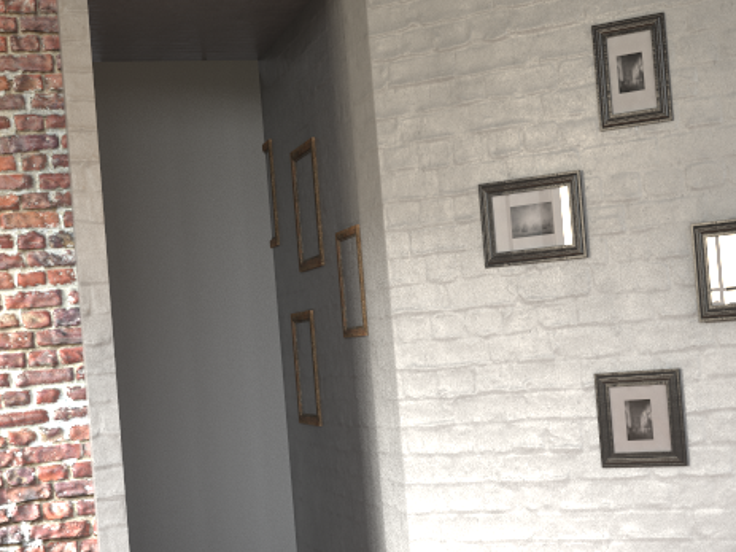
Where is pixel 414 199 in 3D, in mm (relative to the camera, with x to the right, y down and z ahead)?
(180, -294, 5442)

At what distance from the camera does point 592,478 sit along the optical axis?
5.03 m

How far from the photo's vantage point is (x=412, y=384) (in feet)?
17.9

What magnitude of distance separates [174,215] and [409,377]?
2.60 m

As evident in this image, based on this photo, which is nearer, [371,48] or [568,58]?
[568,58]

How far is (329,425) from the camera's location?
673 centimetres

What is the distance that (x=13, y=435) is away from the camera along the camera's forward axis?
5.21 metres

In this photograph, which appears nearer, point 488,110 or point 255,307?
point 488,110

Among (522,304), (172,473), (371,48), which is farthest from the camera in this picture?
(172,473)

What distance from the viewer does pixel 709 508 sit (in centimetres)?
478

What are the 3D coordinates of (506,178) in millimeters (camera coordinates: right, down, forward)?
(514, -360, 5216)

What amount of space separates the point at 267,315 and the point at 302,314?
696 millimetres

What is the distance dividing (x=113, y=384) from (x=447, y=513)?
4.36 feet

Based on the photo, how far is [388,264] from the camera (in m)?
5.51

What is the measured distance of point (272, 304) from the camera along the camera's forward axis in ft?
25.4

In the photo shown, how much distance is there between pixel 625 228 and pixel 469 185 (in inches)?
25.9

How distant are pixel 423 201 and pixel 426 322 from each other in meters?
0.46

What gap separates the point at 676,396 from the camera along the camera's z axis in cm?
483

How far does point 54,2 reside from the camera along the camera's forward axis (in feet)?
17.5

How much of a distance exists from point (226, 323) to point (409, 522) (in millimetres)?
2501

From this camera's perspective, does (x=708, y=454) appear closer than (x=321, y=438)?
Yes

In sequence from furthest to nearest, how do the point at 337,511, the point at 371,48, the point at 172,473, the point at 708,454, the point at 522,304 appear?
1. the point at 172,473
2. the point at 337,511
3. the point at 371,48
4. the point at 522,304
5. the point at 708,454

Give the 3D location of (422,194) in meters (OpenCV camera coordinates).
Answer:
(0.21, -0.31, 5.42)
